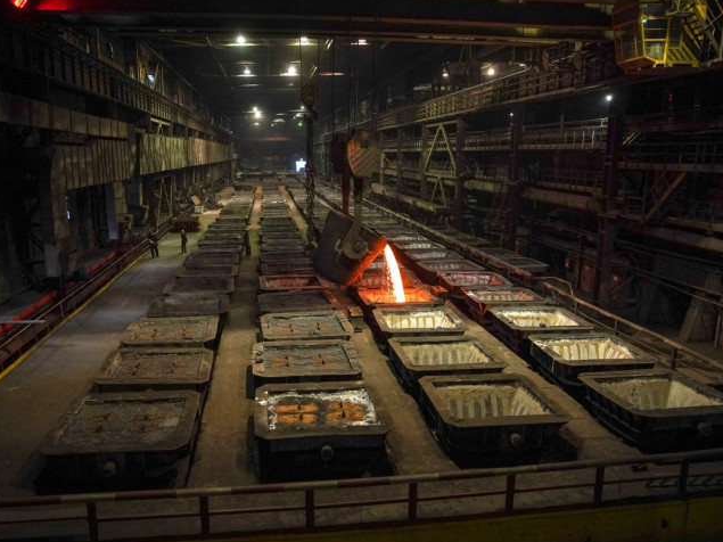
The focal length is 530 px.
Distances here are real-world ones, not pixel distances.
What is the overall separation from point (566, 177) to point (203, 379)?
21797 millimetres

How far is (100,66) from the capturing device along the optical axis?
18.0 meters

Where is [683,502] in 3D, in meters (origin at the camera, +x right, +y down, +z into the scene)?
(3.75, 2.70, 6.35)

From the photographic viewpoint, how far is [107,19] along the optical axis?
12.4 m

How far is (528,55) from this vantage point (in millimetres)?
20557

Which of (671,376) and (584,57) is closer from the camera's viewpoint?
(671,376)

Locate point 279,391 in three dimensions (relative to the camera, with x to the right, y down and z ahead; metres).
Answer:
(-1.26, 1.84, 8.09)

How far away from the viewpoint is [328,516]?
231 inches

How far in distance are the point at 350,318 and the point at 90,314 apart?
669cm

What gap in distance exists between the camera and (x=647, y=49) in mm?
12169

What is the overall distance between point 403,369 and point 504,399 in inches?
73.1

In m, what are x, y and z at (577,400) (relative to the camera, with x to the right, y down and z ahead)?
(3.72, 2.23, 9.34)

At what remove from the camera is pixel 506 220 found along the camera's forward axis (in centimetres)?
2763

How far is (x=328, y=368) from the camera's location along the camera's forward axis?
8861 millimetres

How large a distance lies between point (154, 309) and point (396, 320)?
566 centimetres

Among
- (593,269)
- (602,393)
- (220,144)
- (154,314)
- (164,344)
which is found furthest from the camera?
(220,144)

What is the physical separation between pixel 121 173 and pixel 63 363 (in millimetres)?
12000

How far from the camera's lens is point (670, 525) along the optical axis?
6379mm

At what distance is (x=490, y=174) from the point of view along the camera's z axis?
100ft

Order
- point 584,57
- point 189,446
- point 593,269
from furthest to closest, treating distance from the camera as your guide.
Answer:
point 593,269
point 584,57
point 189,446

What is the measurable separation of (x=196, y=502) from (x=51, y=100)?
14.5 metres

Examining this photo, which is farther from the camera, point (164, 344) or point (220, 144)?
point (220, 144)

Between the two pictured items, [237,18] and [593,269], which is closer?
[237,18]
